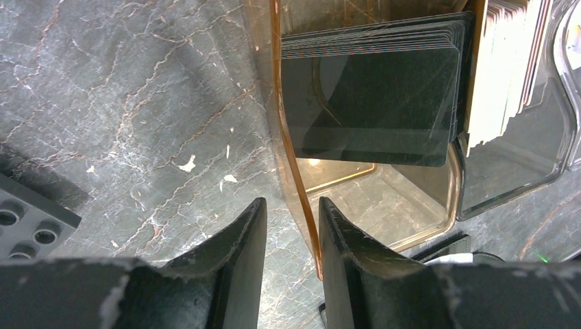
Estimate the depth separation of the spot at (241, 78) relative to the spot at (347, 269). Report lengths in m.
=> It's 0.090 m deeper.
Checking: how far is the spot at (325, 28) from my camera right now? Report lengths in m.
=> The camera is 0.155 m from the spot at (325, 28).
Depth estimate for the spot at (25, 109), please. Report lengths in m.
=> I'd say 0.128 m.
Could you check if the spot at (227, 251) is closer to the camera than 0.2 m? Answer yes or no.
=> Yes.
